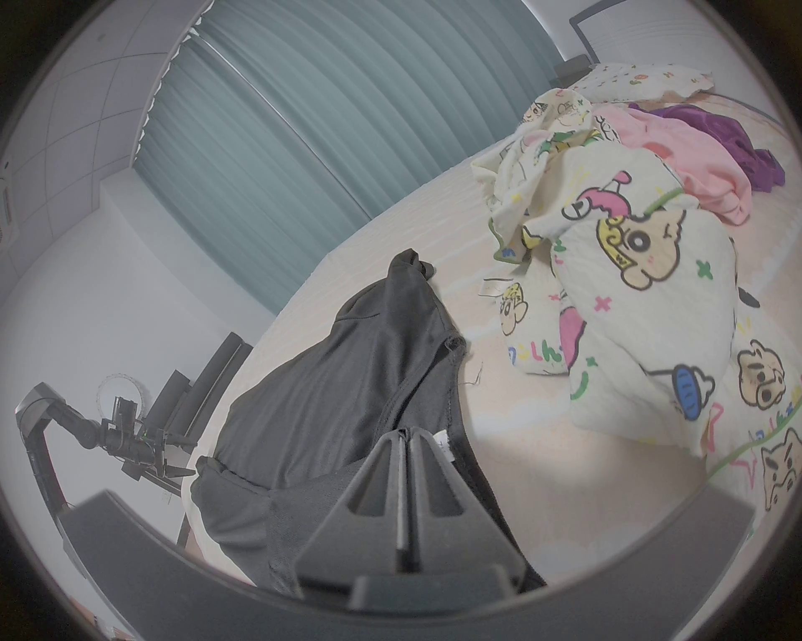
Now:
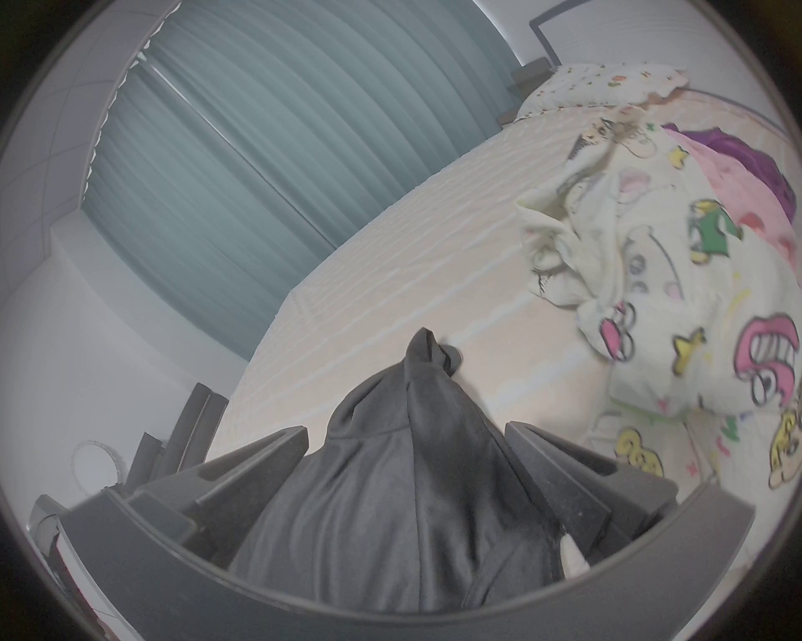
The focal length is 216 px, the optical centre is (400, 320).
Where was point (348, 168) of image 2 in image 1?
[391, 147]
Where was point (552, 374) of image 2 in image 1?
[487, 274]
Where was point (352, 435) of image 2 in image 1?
[351, 317]
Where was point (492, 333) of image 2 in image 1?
[459, 257]
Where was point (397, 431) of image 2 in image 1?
[380, 312]
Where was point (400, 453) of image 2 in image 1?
[379, 324]
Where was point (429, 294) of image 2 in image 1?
[429, 241]
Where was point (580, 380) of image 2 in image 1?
[504, 275]
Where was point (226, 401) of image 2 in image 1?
[254, 351]
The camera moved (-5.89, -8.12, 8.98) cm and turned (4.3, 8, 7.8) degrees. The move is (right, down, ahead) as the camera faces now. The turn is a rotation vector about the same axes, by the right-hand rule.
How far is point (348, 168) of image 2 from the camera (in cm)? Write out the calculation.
Match in image 1: (391, 147)
Lens distortion: too large to triangulate
Depth: about 111.4 cm
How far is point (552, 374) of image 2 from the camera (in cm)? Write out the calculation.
Match in image 1: (487, 274)
Lens distortion: too large to triangulate
Depth: about 13.9 cm
